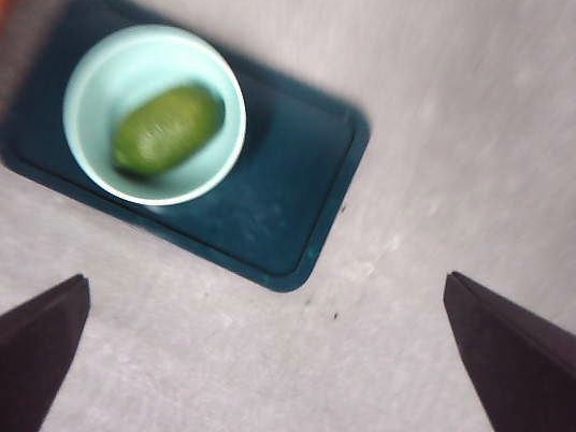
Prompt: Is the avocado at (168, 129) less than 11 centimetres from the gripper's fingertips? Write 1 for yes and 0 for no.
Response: 0

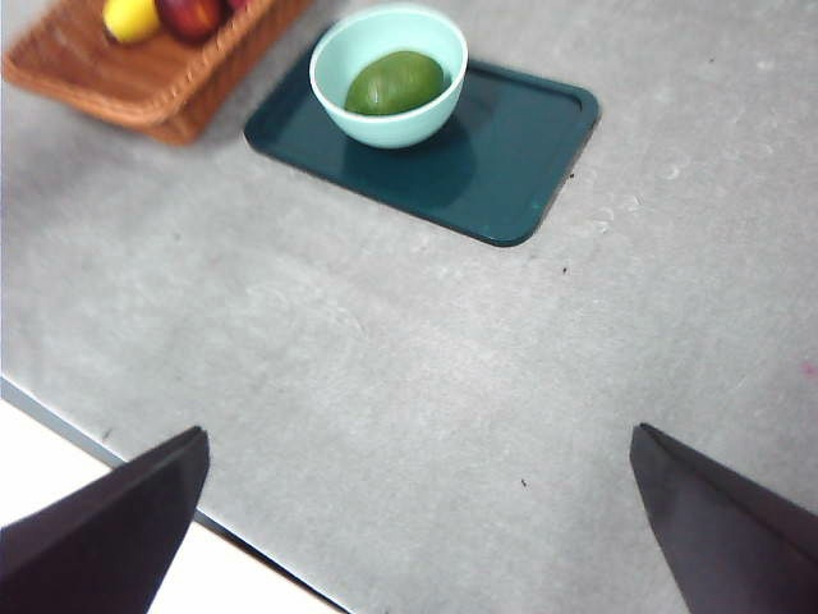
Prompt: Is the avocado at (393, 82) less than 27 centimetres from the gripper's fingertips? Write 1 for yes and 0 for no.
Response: 0

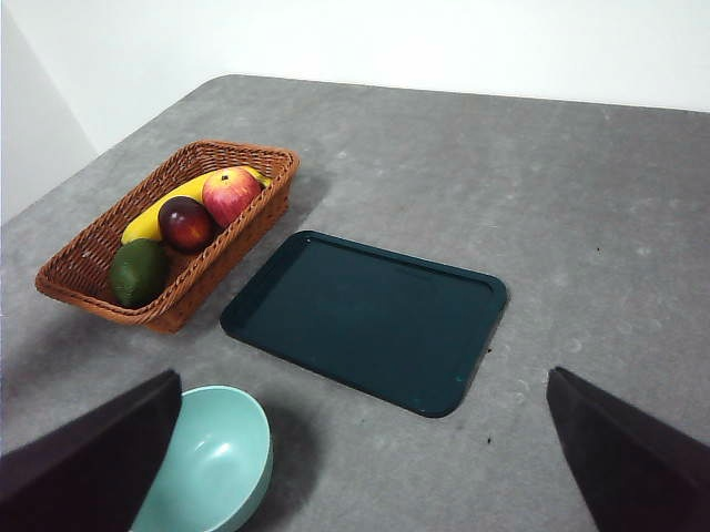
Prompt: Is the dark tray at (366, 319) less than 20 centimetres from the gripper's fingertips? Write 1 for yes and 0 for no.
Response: 0

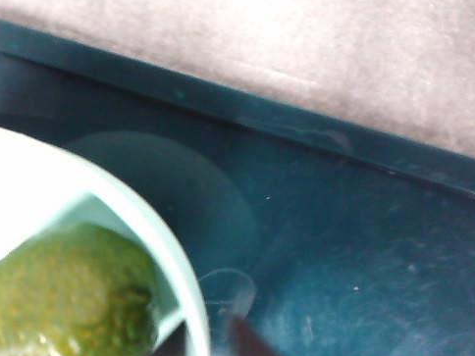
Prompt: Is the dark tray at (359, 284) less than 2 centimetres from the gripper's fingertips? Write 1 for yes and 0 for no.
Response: 0

